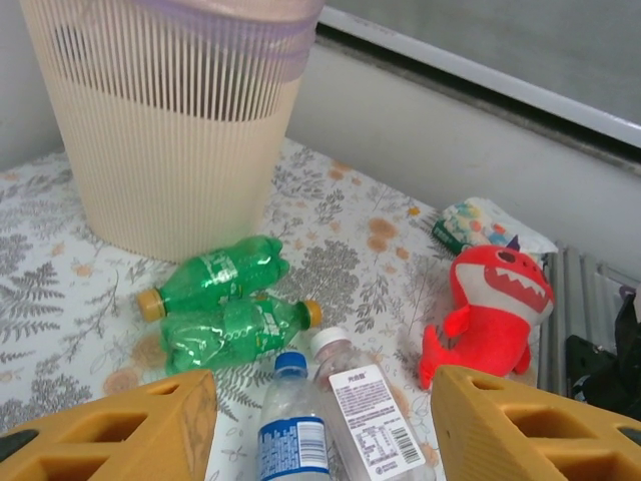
Q: Starting a slow downward pan at the top of the picture, which would a viewer see before the other: the red shark toy @ (x=504, y=298) or the white-capped bottle @ (x=375, y=438)?
A: the red shark toy
Q: If the blue-capped bottle @ (x=292, y=445) shifted slightly right in the frame, would the horizontal distance between the blue-capped bottle @ (x=292, y=445) and the red shark toy @ (x=504, y=298) shrink?
A: yes
Q: In a mirror-image copy of the picture, is the red shark toy @ (x=504, y=298) farther left than the blue-capped bottle @ (x=292, y=445)?
A: yes
Q: If you pan a magnifier downward starting at the photo's top edge, which of the red shark toy @ (x=504, y=298) or the blue-capped bottle @ (x=292, y=445) does it pass over first?
A: the red shark toy
